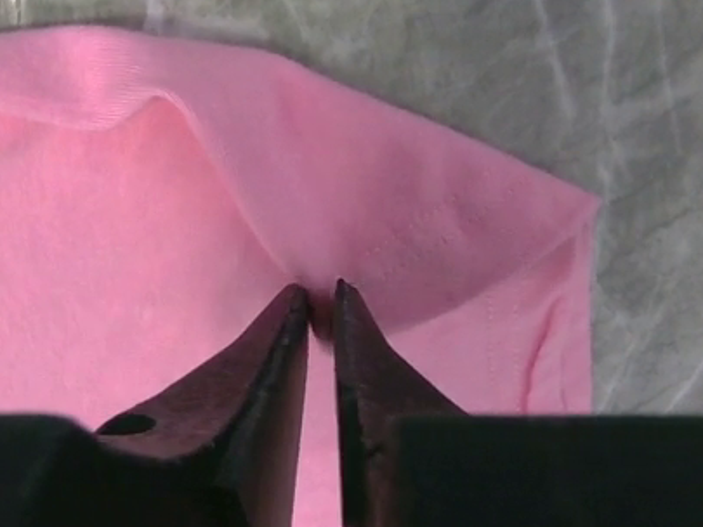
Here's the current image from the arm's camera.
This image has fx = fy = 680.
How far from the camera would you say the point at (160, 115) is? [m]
0.135
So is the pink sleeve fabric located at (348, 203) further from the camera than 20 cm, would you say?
no
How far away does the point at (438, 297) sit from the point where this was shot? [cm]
16.7
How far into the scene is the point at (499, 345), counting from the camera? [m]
0.176
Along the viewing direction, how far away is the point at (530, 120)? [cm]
15.4
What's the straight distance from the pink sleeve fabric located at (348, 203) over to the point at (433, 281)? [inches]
1.2
